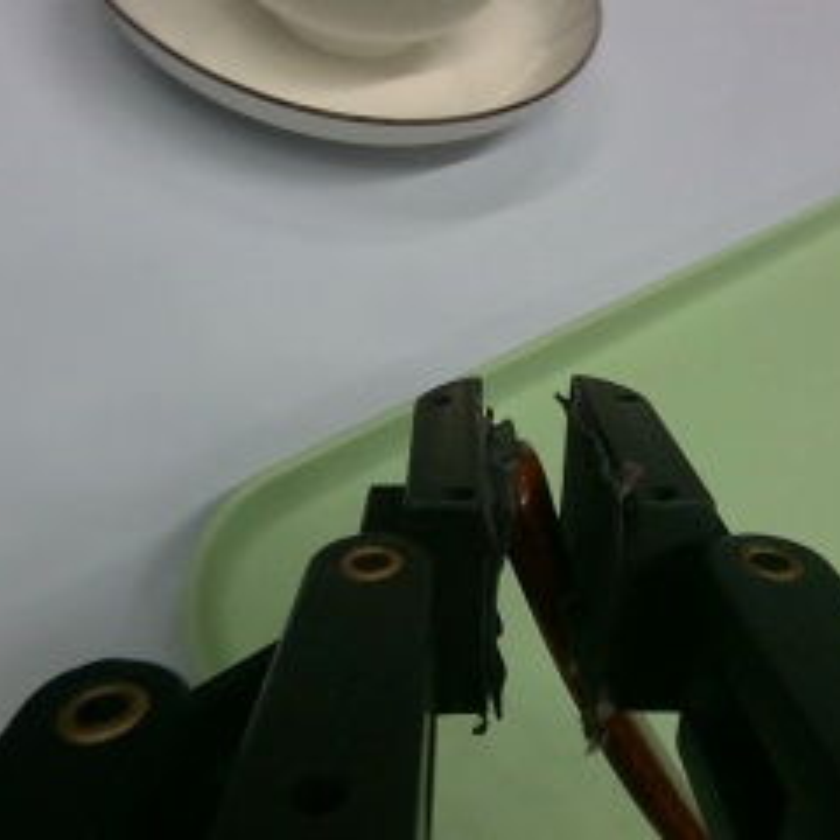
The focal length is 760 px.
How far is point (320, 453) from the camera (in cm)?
18.0
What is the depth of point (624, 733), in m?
0.09
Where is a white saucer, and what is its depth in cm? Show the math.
Position in the image: (435, 96)
Endpoints: (169, 73), (575, 73)
Size in pixels = 575 - 169 = 406 px
Actual size: about 12.9 cm
Depth = focal length * actual size / size in pixels = 760 * 12.9 / 406 = 24.1 cm
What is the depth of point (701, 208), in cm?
28.6
